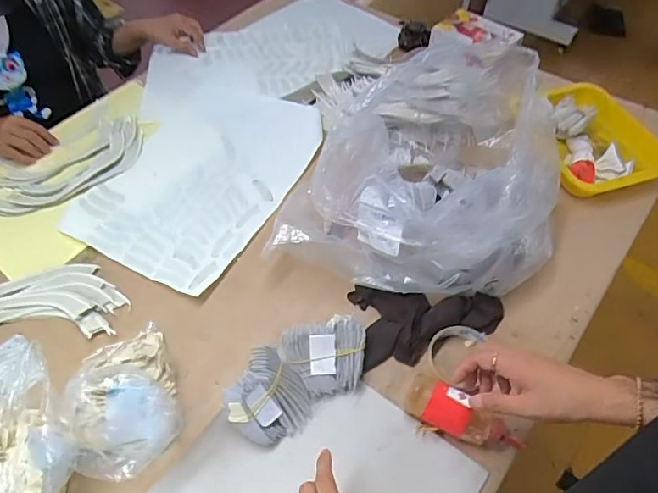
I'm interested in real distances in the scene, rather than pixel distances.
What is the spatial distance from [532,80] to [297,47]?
55.0 centimetres

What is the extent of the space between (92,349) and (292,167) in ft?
1.515

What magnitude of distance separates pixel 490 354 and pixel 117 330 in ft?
1.610

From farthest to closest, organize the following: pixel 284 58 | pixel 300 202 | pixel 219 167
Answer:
pixel 284 58
pixel 219 167
pixel 300 202

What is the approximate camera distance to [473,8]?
103.0 centimetres

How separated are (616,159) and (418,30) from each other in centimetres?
46.6

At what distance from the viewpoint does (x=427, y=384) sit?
59.3 cm

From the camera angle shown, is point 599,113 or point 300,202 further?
point 599,113

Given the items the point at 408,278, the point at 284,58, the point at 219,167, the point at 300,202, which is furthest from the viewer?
the point at 284,58

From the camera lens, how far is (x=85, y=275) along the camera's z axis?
0.707m

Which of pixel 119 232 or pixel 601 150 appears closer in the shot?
pixel 119 232

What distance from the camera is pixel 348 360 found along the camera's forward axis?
2.001 feet

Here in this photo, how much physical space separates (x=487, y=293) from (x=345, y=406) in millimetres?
258

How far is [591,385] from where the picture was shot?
45.6 centimetres

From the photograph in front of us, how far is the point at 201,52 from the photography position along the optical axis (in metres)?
1.052

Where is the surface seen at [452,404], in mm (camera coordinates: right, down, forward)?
(146, 188, 573)

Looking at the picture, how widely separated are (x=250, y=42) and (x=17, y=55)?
18.38 inches

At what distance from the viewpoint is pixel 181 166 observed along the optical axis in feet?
2.806

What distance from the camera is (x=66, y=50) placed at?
3.124ft

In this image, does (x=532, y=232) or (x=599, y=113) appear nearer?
(x=532, y=232)

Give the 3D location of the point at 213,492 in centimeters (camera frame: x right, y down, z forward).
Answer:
(-13.4, 28.4, 54.4)

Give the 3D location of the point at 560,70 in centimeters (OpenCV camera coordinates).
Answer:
(103.6, -79.1, 219.2)

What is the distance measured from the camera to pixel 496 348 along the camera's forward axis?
0.494m
